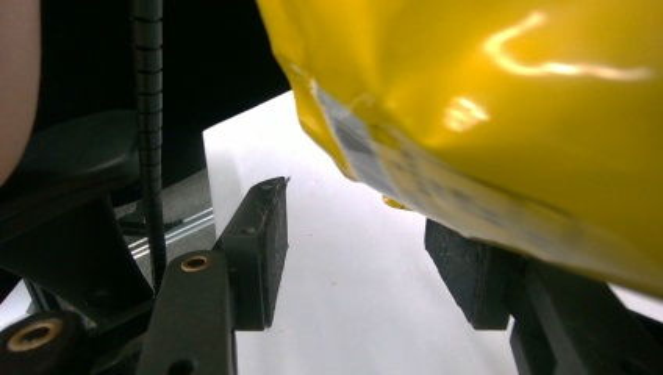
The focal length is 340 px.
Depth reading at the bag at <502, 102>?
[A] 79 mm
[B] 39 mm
[B]
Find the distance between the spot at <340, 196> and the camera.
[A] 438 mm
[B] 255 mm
[B]
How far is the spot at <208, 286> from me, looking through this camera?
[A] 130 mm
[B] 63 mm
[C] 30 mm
[B]
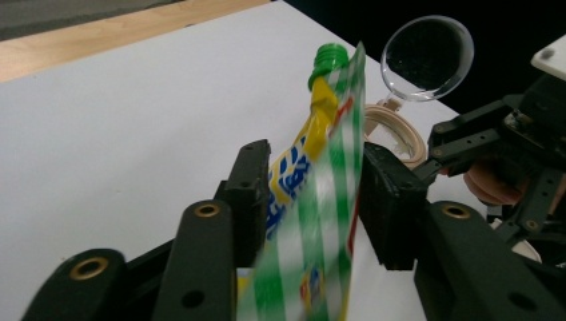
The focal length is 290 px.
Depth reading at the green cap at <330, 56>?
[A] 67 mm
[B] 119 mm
[B]
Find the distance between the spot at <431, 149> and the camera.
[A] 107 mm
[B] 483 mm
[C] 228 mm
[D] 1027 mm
[C]
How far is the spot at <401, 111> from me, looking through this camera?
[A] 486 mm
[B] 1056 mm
[A]
